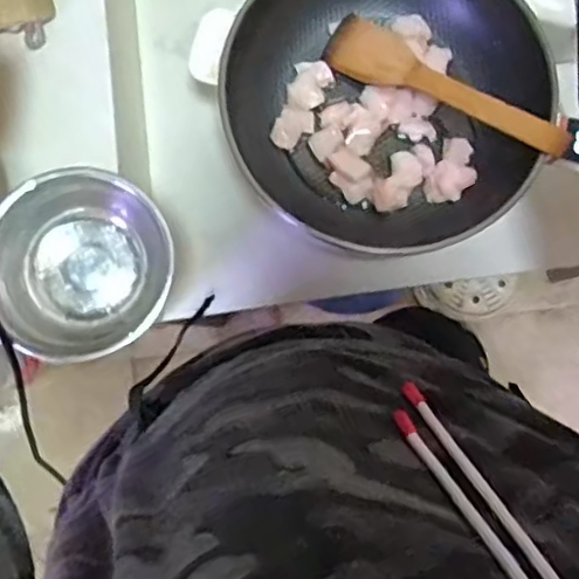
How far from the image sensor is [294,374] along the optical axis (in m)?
0.40

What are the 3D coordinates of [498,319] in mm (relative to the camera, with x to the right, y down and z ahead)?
(382, 51, 1294)

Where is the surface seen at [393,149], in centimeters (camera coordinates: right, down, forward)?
(9.5, -12.9, 62.8)

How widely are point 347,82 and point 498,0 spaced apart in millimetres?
150

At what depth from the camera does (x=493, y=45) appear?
1.974 ft

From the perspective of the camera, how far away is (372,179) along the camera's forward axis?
620 mm

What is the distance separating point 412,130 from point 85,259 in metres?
0.31

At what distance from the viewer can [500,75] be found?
61.5 centimetres

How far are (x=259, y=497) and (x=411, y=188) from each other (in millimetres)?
395

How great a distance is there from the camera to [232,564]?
0.827 ft

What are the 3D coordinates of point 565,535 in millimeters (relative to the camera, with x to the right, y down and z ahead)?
(108, 94, 289)

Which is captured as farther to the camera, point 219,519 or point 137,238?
point 137,238

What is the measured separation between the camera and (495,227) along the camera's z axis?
2.128ft

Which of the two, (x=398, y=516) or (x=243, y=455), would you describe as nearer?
(x=398, y=516)

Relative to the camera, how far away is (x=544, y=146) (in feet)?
1.82

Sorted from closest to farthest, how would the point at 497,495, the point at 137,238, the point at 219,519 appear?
the point at 219,519 → the point at 497,495 → the point at 137,238

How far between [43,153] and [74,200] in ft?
0.22

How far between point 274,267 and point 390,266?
11.1 centimetres

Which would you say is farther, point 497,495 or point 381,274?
point 381,274

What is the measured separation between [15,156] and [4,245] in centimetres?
8.5

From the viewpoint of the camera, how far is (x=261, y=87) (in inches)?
24.22

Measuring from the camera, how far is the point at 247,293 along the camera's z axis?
681 millimetres

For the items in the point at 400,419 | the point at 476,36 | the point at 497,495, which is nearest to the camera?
the point at 497,495
